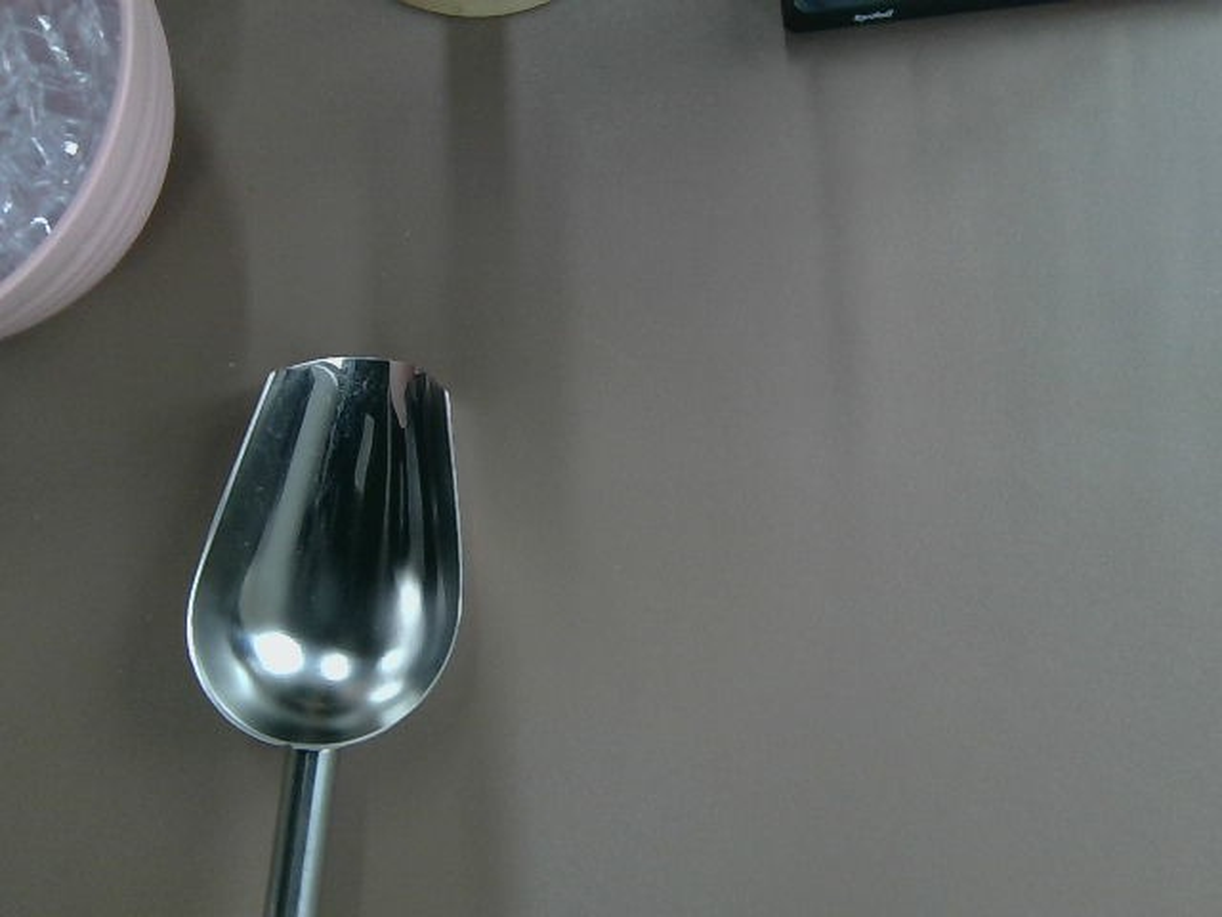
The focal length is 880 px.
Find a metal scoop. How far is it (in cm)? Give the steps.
Pixel: (325, 606)
Edges: (192, 596), (440, 672)
Span in pixels = sqrt((440 - 192)^2 + (672 - 596)^2) = 259 px
True span ≈ 9.4 cm
Distance = focal length * true span / span in pixels = 880 * 9.4 / 259 = 31.9 cm
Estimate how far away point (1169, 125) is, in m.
0.370
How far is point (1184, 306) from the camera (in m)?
0.368
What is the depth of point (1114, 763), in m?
0.364
